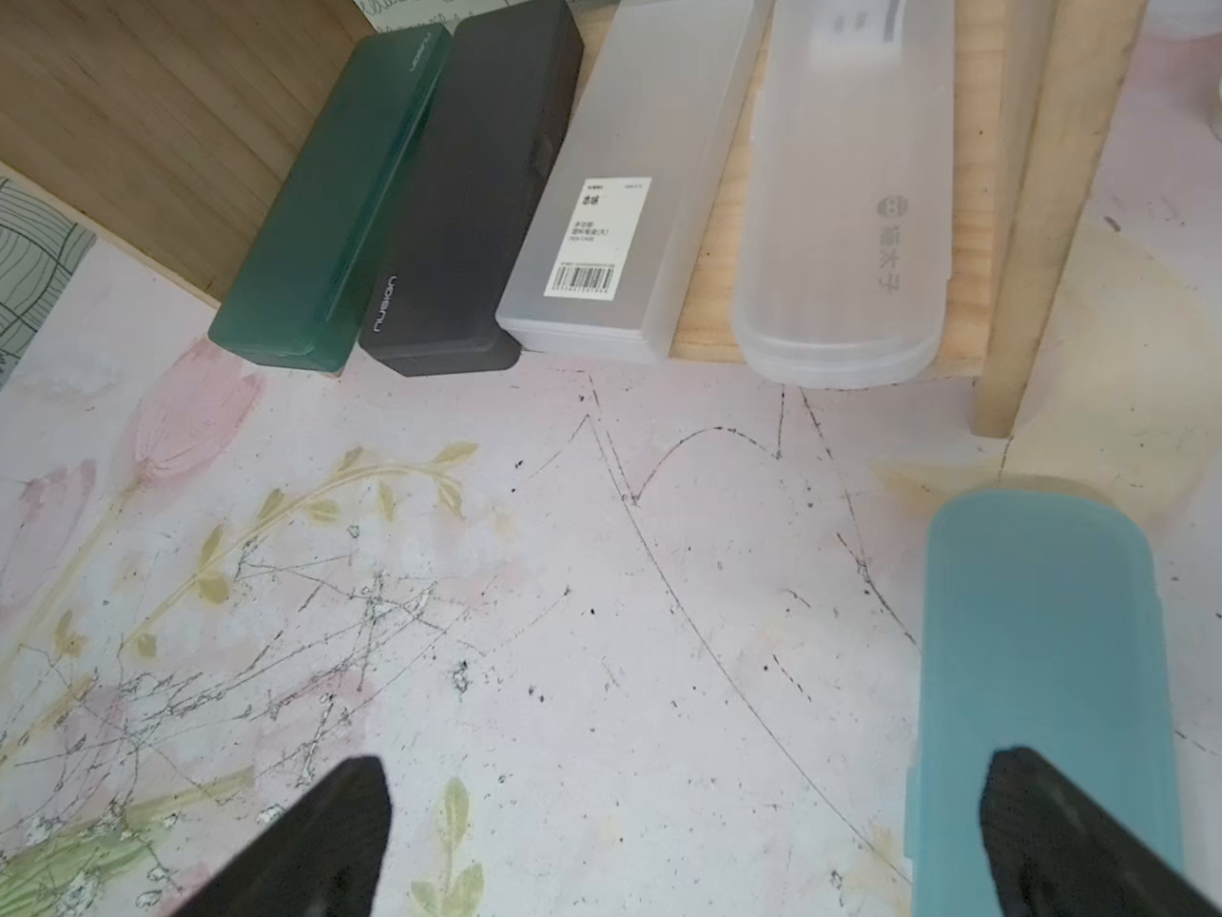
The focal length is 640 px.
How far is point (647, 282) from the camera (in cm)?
24.2
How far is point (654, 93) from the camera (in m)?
0.282
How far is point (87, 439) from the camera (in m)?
0.471
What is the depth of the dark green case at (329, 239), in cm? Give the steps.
Actual span ≈ 19.9 cm
Edge pixels: (267, 364), (437, 24)
Apparent span = sqrt((437 - 267)^2 + (364 - 24)^2) = 380 px
Distance = focal length * actual span / apparent span = 640 * 19.9 / 380 = 33.5 cm
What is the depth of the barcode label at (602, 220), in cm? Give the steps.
Actual span ≈ 5.3 cm
Edge pixels: (578, 298), (616, 178)
Apparent span = sqrt((616 - 578)^2 + (298 - 178)^2) = 126 px
Distance = focal length * actual span / apparent span = 640 * 5.3 / 126 = 26.9 cm
